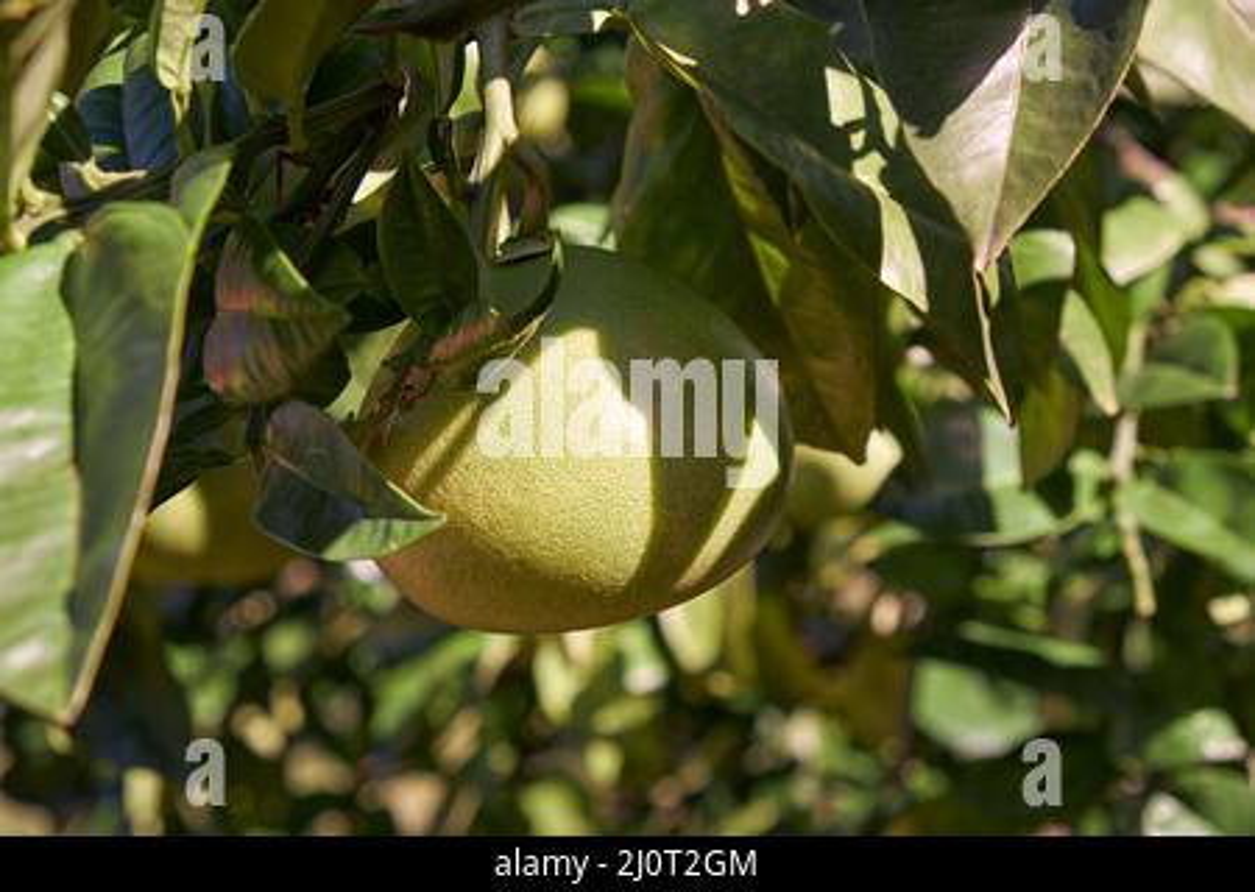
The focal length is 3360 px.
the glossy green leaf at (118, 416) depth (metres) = 0.822
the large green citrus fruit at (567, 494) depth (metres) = 1.018
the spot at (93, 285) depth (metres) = 0.880
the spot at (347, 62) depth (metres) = 1.068
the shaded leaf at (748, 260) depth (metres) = 1.201
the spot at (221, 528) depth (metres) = 1.471
